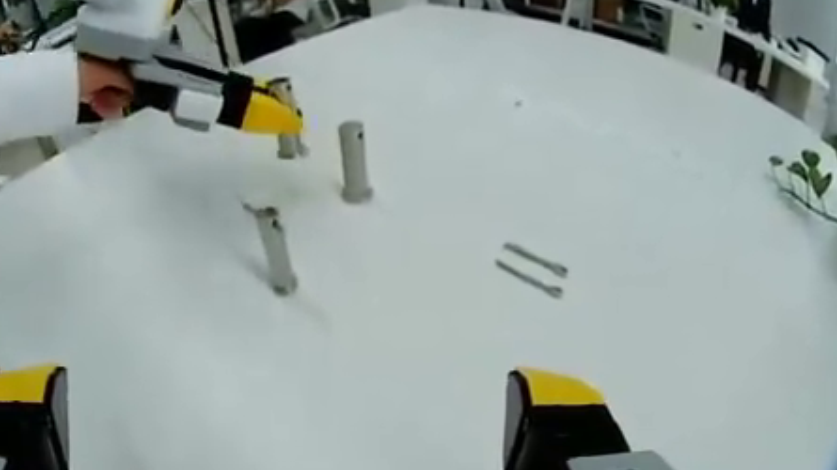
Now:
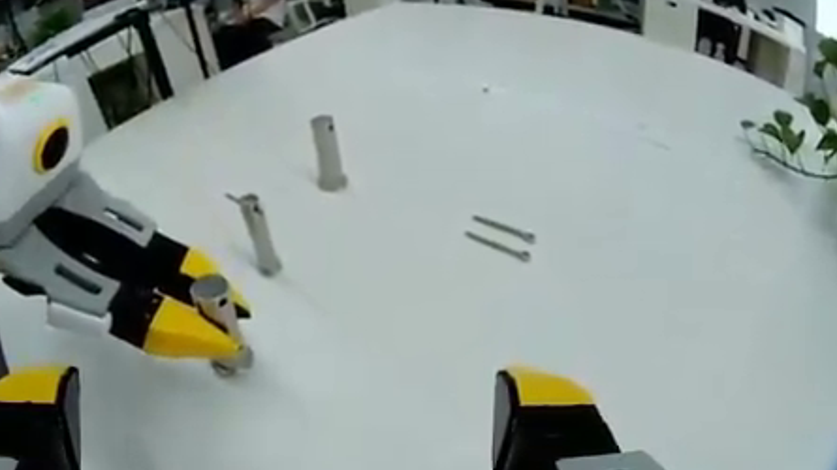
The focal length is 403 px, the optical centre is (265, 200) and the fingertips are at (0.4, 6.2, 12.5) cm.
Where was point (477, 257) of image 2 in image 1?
[506, 288]
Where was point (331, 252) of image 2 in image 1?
[353, 272]
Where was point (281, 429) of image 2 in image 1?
[284, 445]
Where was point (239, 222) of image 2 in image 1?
[254, 235]
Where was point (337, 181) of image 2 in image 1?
[362, 193]
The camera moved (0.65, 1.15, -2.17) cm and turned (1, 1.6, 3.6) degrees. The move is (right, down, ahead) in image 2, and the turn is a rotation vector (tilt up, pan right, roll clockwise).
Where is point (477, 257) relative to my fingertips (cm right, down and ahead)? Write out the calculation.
In image 1: (506, 288)
Lens distortion: too large to triangulate
Depth ≈ 24.5 cm
Right of the camera ≈ 14.4 cm
Down from the camera ≈ 3.9 cm
From the fingertips = (right, down, depth) − fingertips = (14.4, 3.9, 24.5) − (0.4, 6.2, 12.5) = (14.0, -2.3, 12.0) cm
Between the fingers? no
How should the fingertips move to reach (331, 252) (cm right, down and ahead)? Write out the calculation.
In image 1: (353, 272)
Lens distortion: small
With the camera's turn undone = (353, 272) rotated by (-1, -1.6, -3.6) degrees = (346, 274)
Parallax in y = 274 − 252 = 22 px
Pixels from centre = 274 − 200 = 74 px
Depth = (focal length × move down − pixels from centre × move ahead) / parallax = (403 × 1.15 − 74 × (-2.17)) / 22 = (463.45 − (-160.58)) / 22 = 624.03 / 22 = 28.4 cm
Right of the camera = (x − centre x) × depth / focal length = (331 − 265) × 28.4 / 403 = 4.7 cm
Down from the camera = (y − centre y) × depth / focal length = (252 − 200) × 28.4 / 403 = 3.7 cm
From the fingertips = (right, down, depth) − fingertips = (4.7, 3.7, 28.4) − (0.4, 6.2, 12.5) = (4.3, -2.5, 15.9) cm
Between the fingers? no
